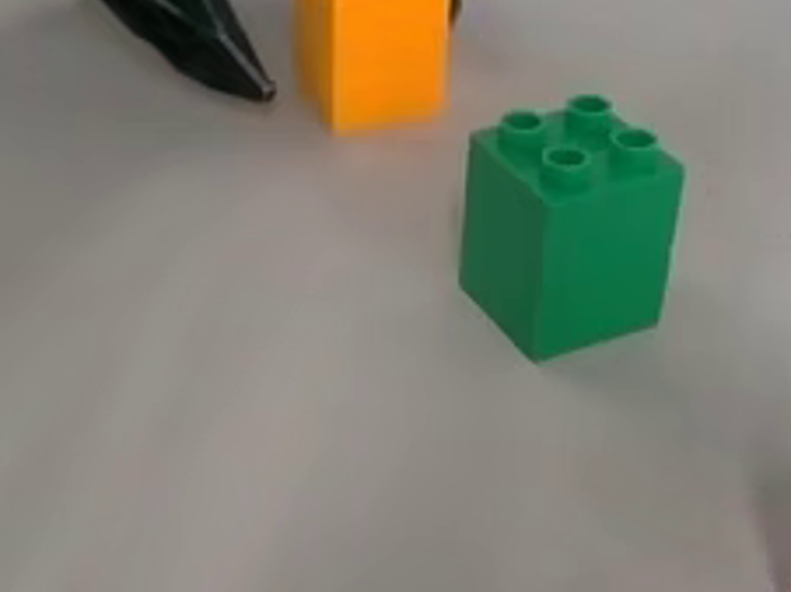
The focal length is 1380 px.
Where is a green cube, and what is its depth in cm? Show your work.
Position in the image: (572, 194)
Edges: (561, 350), (582, 95)
Apparent span = √((582 - 561)² + (350 - 95)²) = 256 px
Physical span ≈ 5.4 cm
Depth = focal length × physical span / apparent span = 1380 × 5.4 / 256 = 29.1 cm
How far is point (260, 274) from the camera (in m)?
0.311
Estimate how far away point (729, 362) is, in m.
0.283
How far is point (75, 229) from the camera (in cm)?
32.6
